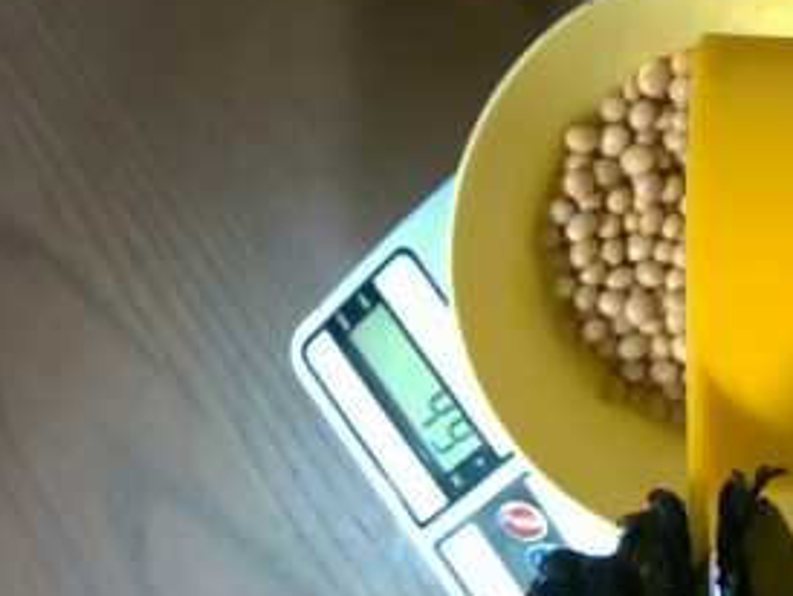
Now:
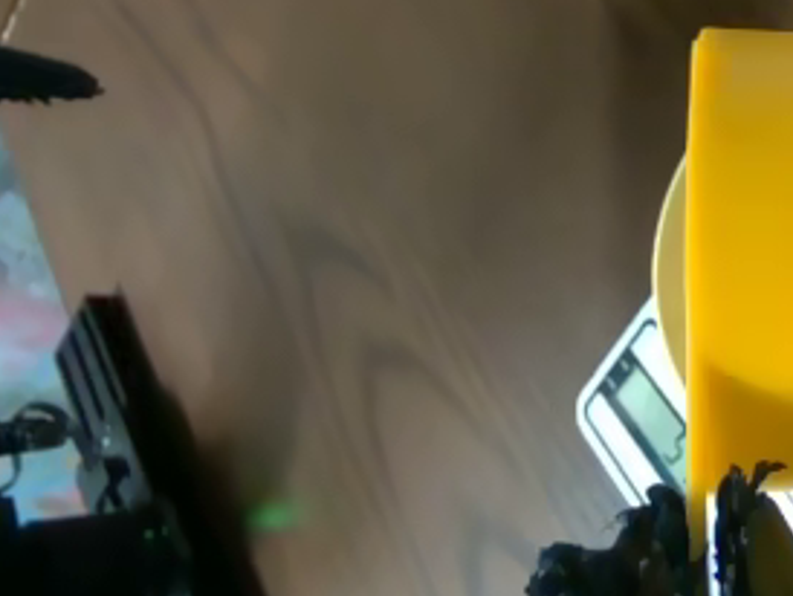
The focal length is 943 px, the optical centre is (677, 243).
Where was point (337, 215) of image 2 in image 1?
out of view
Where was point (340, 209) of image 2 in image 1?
out of view
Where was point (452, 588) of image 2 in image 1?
[101, 548]
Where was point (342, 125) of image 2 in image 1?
out of view
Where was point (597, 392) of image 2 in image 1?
[322, 328]
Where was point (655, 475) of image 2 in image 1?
[398, 438]
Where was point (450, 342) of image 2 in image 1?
[93, 229]
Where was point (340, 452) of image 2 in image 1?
out of view
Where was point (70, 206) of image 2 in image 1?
out of view
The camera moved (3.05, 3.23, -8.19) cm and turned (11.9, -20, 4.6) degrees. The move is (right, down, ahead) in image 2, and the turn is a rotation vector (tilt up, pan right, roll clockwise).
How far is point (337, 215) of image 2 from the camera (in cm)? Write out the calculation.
Match in image 1: out of view, so can't triangulate
Estimated depth ≈ 51.4 cm
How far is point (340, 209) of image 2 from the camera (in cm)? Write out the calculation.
Match in image 1: out of view, so can't triangulate
Estimated depth ≈ 51.3 cm
